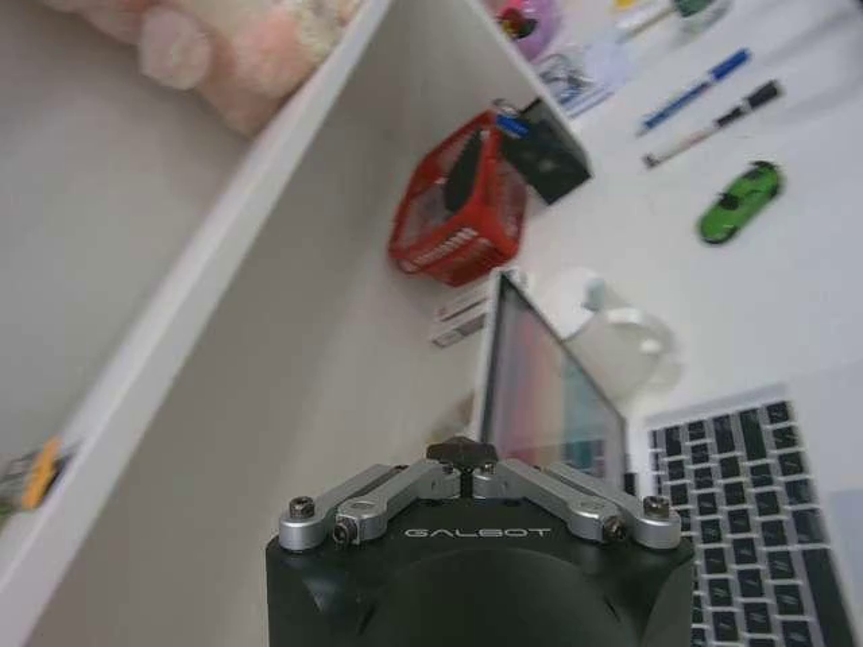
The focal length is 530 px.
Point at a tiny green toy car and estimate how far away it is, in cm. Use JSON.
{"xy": [757, 188], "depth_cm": 46.7}
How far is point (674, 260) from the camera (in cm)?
51.7
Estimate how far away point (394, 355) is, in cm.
72.5
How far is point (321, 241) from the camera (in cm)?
70.0
